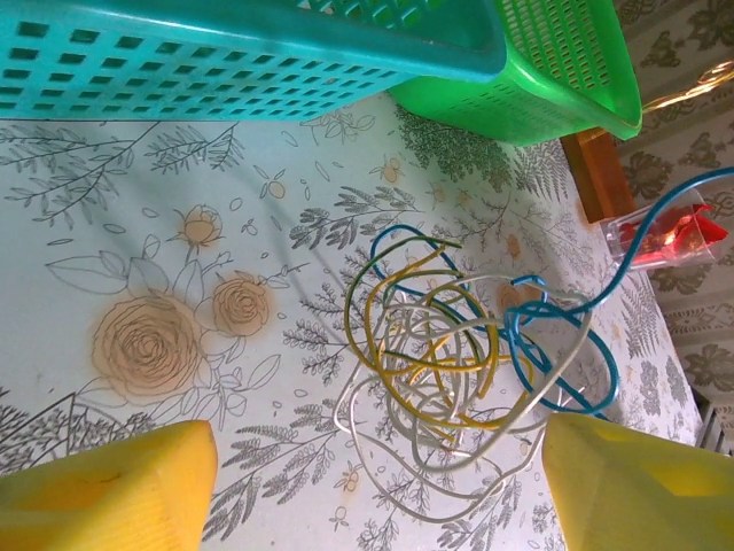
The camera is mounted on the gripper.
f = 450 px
Operator: What's the distance to the teal basket near <229, 62> from the camera position (cm)? No need to be exact.
Robot: 14 cm
Operator: i need the depth for the tablecloth near <93, 183>
I need it in cm. No need to be exact.
Robot: 17 cm
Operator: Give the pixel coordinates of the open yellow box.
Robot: Can't see any open yellow box
Operator: Point to a green basket.
Robot: <562, 56>
